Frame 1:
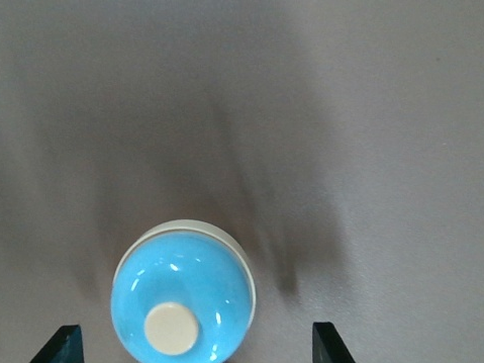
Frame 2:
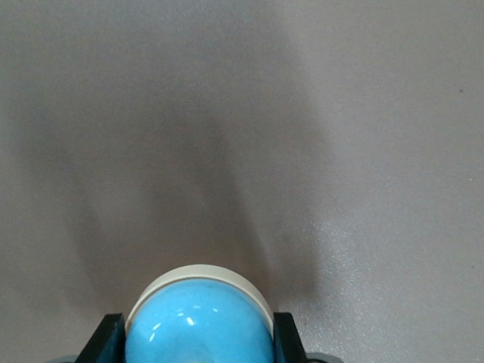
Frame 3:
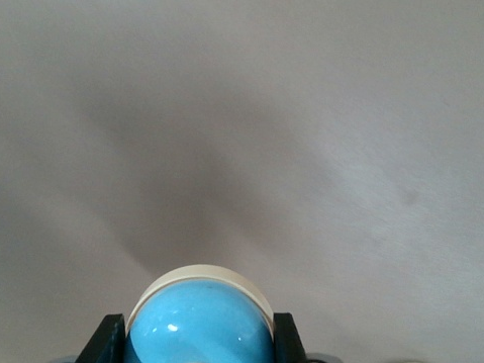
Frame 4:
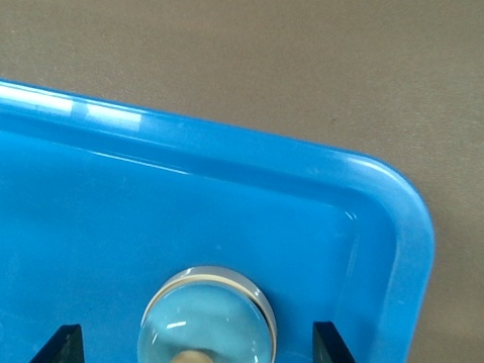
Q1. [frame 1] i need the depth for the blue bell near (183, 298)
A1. 5.6 in

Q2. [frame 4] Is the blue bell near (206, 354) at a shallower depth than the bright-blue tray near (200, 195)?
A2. yes

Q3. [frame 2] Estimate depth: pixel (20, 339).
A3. 6.5 in

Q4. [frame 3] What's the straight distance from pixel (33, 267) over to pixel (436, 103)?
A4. 11.5 in

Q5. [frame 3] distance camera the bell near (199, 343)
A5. 5.1 in

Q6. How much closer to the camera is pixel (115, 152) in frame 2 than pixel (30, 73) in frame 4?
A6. 1.3 in

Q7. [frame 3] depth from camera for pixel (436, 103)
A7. 9.5 in

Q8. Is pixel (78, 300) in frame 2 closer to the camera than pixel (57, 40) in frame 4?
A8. yes

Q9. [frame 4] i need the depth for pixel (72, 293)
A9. 7.7 in

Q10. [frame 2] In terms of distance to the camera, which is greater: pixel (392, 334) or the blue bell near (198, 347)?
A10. pixel (392, 334)

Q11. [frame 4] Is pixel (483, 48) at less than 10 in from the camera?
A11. yes

